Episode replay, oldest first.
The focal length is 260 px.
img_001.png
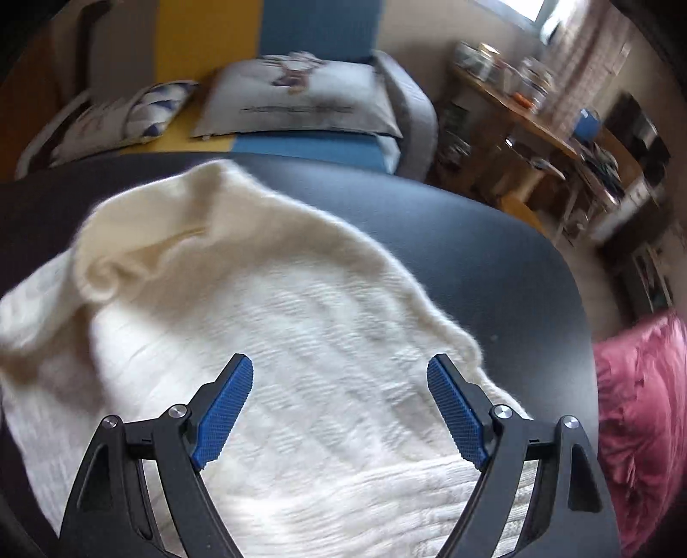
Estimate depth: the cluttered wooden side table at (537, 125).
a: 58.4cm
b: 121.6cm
a
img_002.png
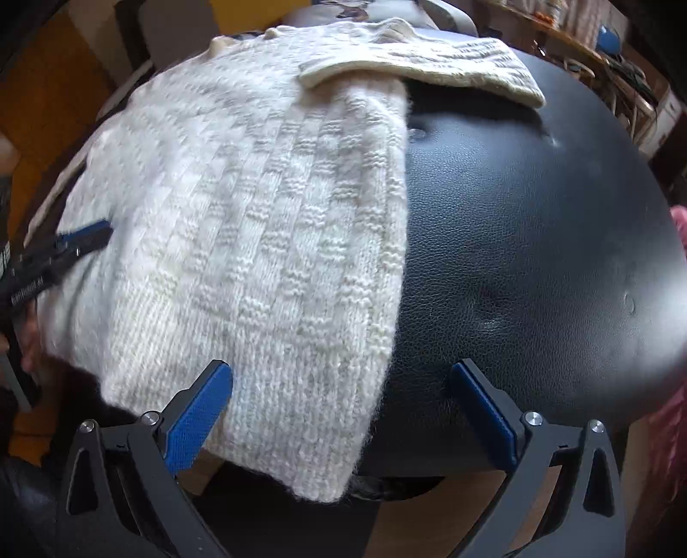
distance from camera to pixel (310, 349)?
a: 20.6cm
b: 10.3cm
b
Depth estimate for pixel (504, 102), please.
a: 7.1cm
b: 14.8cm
b
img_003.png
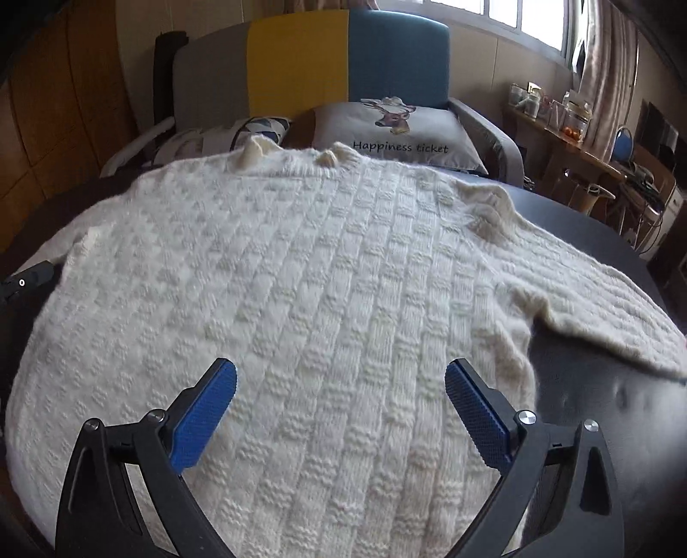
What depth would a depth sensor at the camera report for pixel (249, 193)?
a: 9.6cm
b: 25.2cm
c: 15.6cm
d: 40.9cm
b
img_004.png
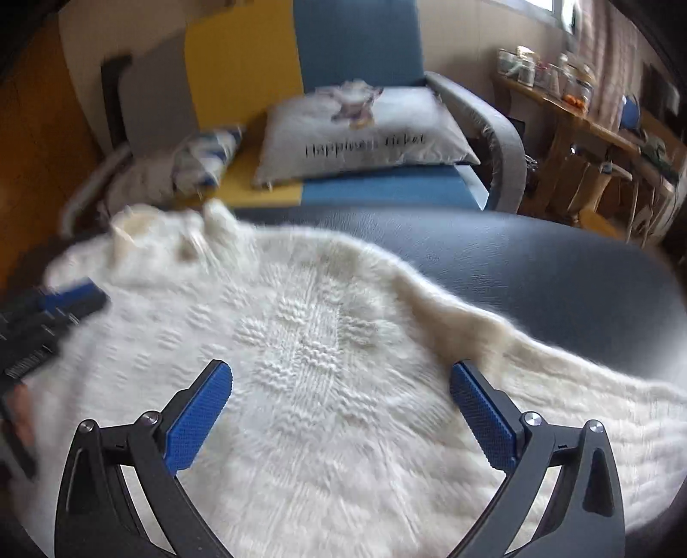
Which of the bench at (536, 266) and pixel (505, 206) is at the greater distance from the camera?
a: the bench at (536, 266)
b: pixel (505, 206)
b
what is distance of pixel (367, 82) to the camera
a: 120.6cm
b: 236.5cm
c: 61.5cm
c
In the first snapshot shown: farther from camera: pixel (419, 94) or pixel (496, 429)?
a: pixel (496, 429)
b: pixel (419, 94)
b
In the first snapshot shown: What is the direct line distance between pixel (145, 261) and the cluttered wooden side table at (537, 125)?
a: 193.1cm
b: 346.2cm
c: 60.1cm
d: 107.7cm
d
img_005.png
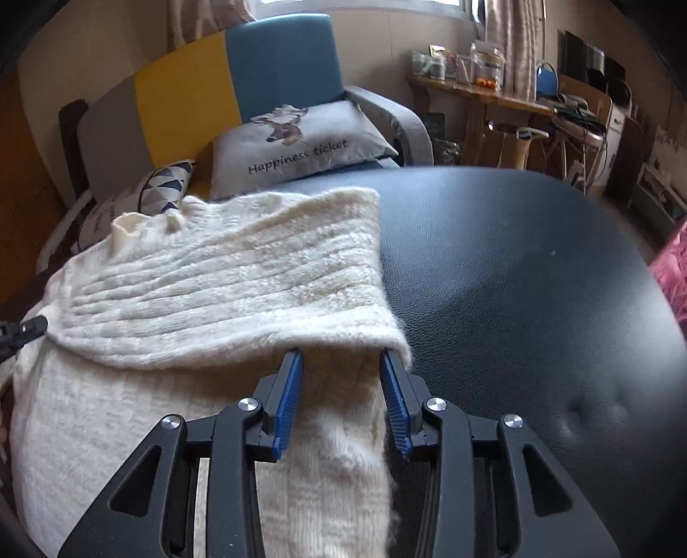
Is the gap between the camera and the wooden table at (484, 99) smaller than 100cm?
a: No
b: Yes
b
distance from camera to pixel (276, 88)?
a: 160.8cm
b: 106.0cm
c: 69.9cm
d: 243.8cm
c
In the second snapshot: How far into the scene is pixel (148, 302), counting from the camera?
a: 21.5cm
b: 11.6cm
b
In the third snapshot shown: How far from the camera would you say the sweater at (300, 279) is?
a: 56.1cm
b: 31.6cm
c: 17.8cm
c
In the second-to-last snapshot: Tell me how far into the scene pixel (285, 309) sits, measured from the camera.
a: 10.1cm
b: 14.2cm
b
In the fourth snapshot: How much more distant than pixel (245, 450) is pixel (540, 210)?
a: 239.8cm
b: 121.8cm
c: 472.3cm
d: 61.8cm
d
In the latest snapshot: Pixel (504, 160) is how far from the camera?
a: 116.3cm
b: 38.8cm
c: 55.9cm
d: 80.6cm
d
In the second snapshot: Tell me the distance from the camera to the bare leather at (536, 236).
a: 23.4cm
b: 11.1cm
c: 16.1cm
b
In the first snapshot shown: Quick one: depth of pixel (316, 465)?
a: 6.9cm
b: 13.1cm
b
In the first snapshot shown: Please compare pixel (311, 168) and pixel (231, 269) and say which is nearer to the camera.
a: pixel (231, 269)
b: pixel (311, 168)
a
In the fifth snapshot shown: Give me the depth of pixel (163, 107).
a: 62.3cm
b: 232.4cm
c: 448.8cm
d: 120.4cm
a
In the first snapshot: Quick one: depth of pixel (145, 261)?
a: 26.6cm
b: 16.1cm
b
